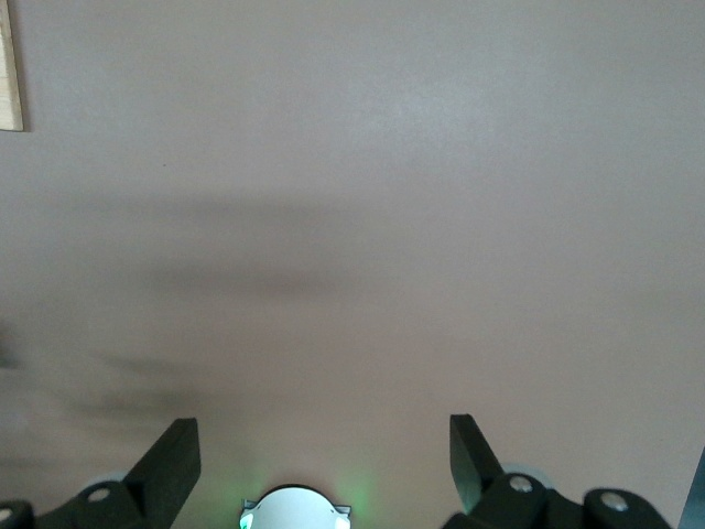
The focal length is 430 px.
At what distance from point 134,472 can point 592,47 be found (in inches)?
25.68

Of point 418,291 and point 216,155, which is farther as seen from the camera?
point 418,291

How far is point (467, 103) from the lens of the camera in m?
0.558

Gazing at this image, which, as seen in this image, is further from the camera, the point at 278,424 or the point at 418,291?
the point at 278,424

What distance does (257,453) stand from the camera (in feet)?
2.309

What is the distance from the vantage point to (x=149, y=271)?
2.031ft

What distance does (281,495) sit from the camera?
70.5 cm

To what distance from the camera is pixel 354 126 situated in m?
0.566

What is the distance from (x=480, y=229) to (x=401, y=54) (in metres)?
0.257

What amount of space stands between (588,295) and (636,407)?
218 millimetres

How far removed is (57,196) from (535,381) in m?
0.758

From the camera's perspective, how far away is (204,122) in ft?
1.851

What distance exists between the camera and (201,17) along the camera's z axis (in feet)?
1.738

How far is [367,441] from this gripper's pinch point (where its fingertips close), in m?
0.581

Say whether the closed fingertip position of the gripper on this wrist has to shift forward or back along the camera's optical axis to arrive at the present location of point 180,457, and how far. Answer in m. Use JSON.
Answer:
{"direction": "back", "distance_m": 0.030}

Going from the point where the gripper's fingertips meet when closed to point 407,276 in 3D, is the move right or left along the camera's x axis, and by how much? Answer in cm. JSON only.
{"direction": "right", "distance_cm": 8.6}

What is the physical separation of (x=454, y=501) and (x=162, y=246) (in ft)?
2.088

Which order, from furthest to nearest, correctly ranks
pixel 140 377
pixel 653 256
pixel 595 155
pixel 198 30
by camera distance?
pixel 140 377 → pixel 653 256 → pixel 595 155 → pixel 198 30

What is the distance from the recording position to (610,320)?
25.26 inches

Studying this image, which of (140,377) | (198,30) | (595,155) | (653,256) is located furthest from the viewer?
(140,377)

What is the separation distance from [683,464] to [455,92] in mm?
719

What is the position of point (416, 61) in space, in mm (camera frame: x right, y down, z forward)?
(79, -263, 544)

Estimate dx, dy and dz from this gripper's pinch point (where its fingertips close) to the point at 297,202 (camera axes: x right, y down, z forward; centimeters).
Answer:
(-6.9, -14.9, 42.9)

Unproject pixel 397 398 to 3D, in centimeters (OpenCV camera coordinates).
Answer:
(6.6, 21.0, 67.6)

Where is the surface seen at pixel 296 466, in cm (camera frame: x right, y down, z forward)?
(-9.8, 33.6, 71.1)

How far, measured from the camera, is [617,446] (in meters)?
0.702
